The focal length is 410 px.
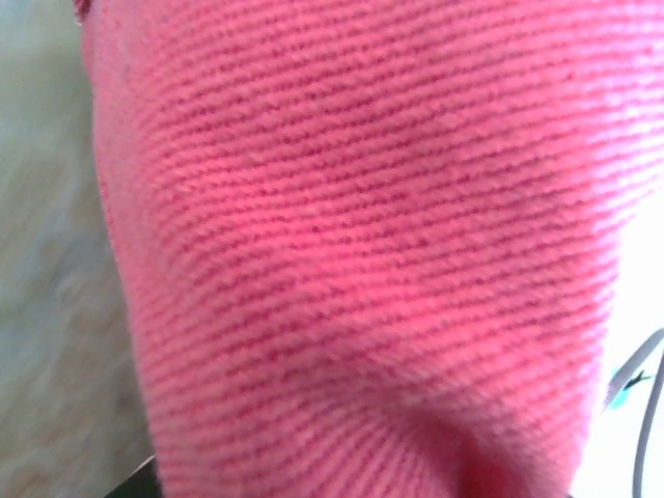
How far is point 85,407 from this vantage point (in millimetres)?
116

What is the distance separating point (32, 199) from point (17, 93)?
2.4 centimetres

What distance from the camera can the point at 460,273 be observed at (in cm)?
5.9

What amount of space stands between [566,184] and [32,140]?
0.113 metres

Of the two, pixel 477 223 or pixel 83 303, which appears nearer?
pixel 477 223

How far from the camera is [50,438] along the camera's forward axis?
0.110 metres

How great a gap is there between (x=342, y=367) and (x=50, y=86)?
10.0cm

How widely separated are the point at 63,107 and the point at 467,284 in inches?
4.15

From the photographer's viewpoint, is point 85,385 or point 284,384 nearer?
point 284,384

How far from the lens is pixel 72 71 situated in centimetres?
10.2

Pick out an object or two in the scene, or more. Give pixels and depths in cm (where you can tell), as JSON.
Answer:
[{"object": "pale counter", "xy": [42, 311], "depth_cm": 10.4}, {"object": "thin cable", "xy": [645, 425]}, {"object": "long pants", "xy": [363, 259]}]

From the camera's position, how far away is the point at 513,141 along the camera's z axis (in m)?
0.054

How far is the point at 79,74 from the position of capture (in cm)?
10.3

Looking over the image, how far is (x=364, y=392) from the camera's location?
5.7 centimetres

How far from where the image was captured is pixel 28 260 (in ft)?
0.327

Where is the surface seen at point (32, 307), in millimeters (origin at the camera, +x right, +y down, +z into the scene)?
(-76, 14, 102)

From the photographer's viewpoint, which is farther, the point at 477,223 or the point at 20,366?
the point at 20,366

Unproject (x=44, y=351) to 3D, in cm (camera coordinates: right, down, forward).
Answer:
(-7.5, 2.6, 10.5)
